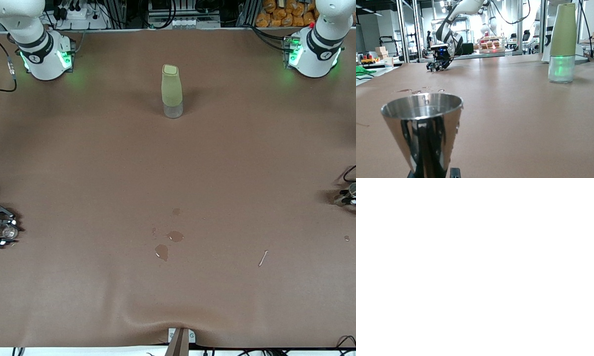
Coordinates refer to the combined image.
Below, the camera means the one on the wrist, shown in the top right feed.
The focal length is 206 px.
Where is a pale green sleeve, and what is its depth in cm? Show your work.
Location: (562, 37)
Opposite edges: (563, 4), (563, 55)
Span in pixels = 55 − 4 = 51 px
Actual span ≈ 14.6 cm
Distance from the camera = focal length × actual span / span in pixels = 206 × 14.6 / 51 = 59.0 cm
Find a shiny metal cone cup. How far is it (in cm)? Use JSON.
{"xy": [421, 122], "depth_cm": 9.9}
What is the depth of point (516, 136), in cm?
32.7
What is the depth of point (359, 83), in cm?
106.1
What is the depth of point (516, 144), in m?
0.300
